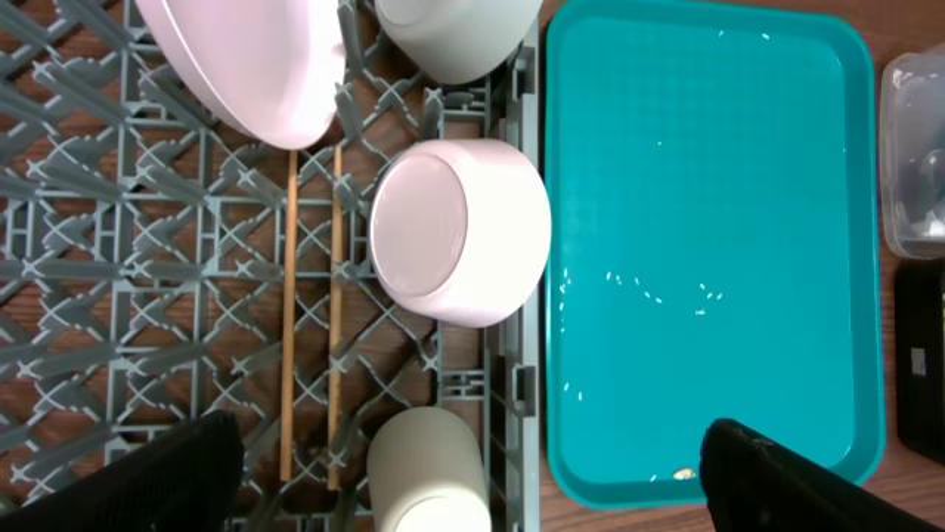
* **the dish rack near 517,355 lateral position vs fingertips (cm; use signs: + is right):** 2.6
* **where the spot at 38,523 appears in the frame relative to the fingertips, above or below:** below
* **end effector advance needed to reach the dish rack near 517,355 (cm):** 16.3
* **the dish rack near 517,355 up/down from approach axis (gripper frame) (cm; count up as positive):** -10.1
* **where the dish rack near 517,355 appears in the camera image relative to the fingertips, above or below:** above
